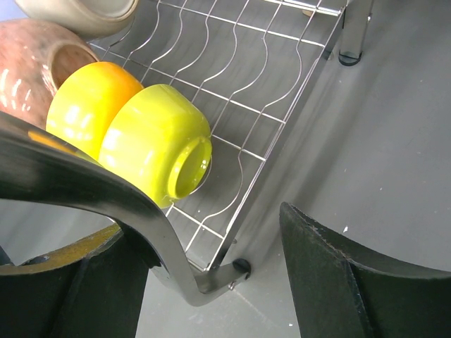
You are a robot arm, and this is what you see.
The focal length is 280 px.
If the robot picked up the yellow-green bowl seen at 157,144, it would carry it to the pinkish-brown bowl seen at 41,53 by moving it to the left in the frame.
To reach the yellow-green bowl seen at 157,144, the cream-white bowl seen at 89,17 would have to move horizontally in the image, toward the right.
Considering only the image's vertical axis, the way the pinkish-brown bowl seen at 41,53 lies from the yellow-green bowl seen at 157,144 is up.
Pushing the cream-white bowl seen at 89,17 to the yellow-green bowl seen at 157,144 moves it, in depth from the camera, closer
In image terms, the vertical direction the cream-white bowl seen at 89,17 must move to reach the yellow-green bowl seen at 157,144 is down.
